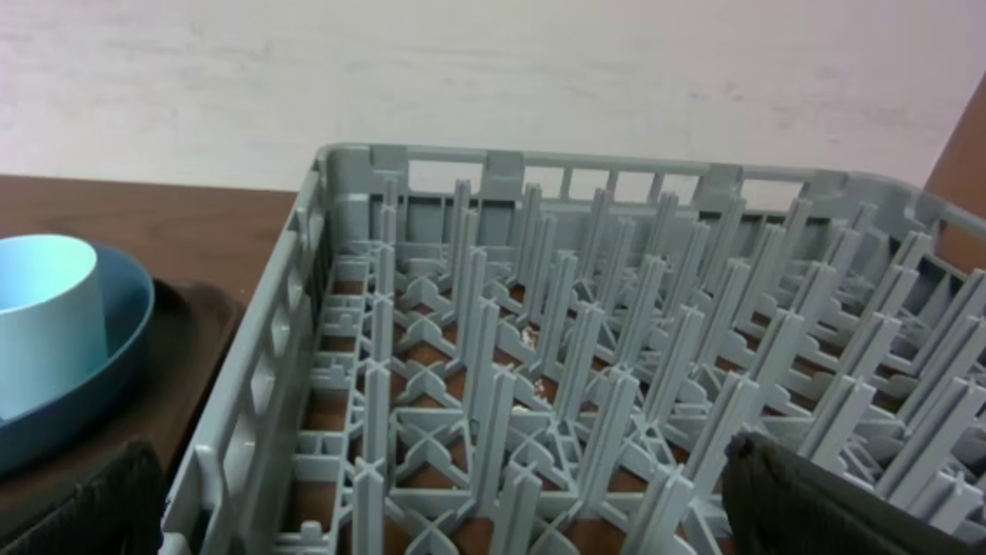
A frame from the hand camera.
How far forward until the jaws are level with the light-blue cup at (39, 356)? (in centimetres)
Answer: Around 16.2 cm
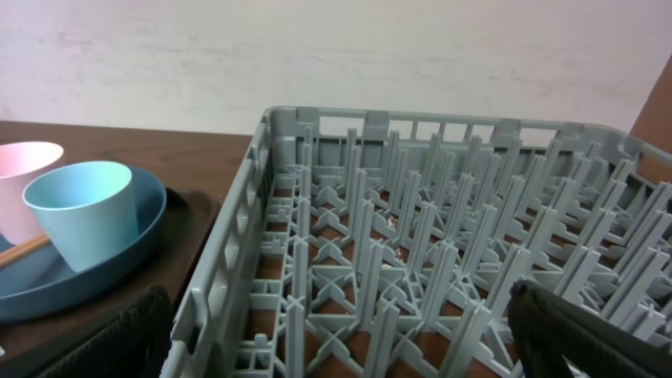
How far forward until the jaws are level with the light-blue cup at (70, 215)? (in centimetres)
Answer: Around 15.2 cm
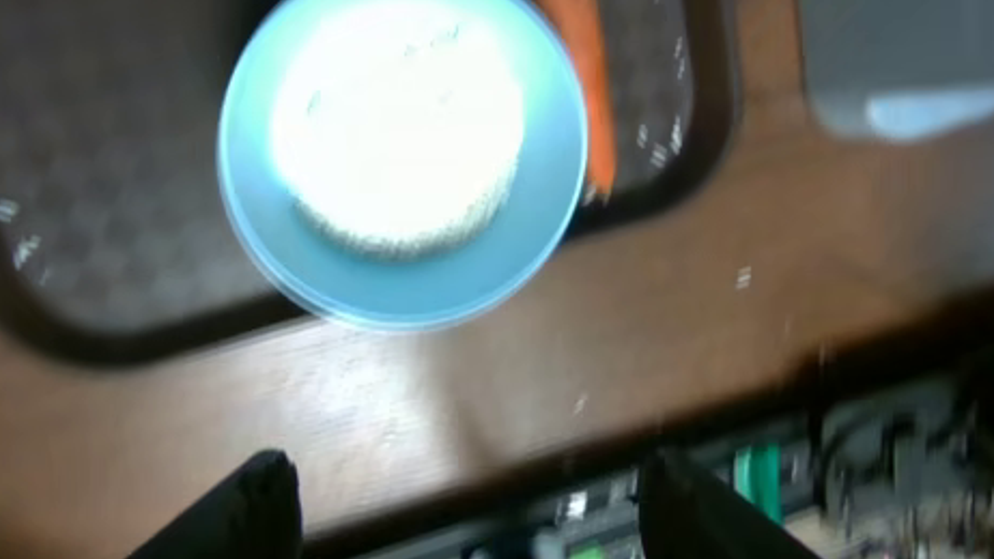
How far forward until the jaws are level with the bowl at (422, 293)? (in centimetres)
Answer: Around 15.0 cm
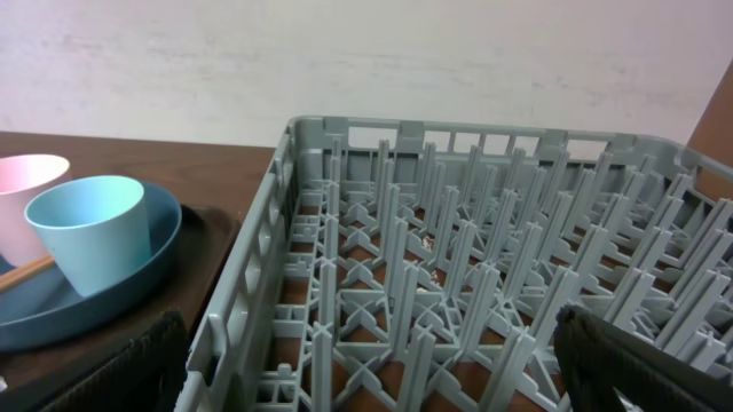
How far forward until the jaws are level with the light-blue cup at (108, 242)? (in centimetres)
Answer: Around 16.2 cm
